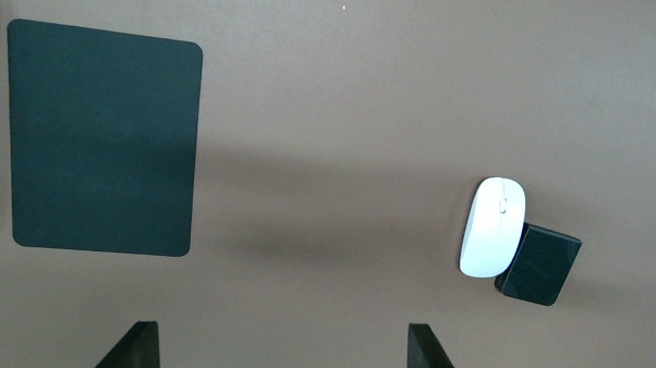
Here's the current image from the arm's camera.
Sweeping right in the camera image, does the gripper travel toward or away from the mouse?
Toward.

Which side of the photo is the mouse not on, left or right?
Left.

